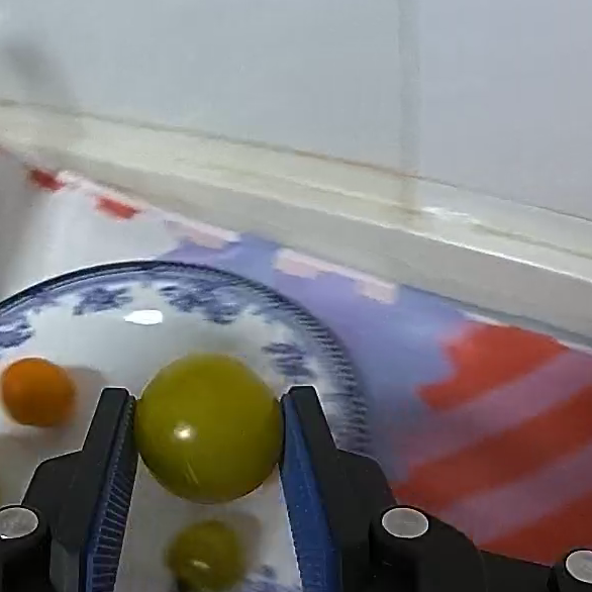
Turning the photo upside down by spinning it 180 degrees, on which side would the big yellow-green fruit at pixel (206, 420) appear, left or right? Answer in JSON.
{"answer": "right"}
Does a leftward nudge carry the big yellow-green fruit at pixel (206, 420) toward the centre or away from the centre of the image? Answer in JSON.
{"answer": "away from the centre"}
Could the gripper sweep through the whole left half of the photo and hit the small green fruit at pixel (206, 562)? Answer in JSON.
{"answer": "yes"}
